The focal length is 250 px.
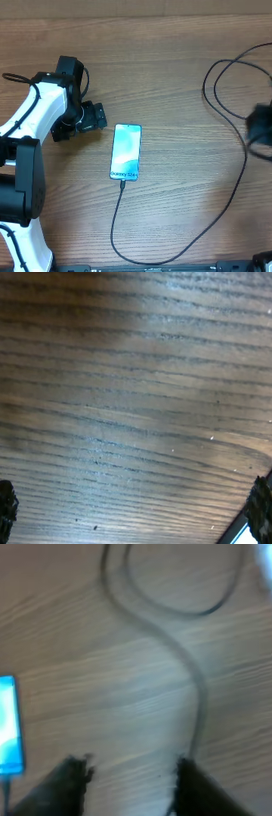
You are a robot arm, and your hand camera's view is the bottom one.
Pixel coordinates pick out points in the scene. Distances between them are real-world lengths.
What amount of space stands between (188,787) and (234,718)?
29.9cm

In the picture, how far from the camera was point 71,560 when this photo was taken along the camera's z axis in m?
0.394

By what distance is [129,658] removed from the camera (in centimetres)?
37.4

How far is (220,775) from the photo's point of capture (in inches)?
13.69

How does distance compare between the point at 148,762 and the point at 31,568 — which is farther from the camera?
the point at 31,568

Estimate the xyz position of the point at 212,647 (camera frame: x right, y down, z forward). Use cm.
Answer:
(10.8, -4.6, 35.4)

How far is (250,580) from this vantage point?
0.348 m

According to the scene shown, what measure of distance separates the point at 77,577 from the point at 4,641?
0.161 m

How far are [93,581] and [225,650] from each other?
225 millimetres

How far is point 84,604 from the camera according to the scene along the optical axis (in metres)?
0.388

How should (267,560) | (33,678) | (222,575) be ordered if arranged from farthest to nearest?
1. (33,678)
2. (222,575)
3. (267,560)

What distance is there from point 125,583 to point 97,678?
5.95 inches

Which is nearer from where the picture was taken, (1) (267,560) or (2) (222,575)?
(1) (267,560)

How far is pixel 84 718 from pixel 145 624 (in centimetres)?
16.8

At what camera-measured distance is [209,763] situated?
35.1 cm

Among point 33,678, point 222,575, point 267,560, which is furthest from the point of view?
point 33,678

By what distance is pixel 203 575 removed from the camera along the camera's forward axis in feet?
1.179

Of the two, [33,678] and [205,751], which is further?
[33,678]

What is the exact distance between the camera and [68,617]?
0.392 meters

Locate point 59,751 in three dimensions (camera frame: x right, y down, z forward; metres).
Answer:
(-0.120, 0.111, 0.388)

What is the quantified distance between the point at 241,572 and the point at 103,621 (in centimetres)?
21.0

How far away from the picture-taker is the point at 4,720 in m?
0.397

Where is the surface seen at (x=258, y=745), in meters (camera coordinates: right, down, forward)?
(0.167, 0.090, 0.340)
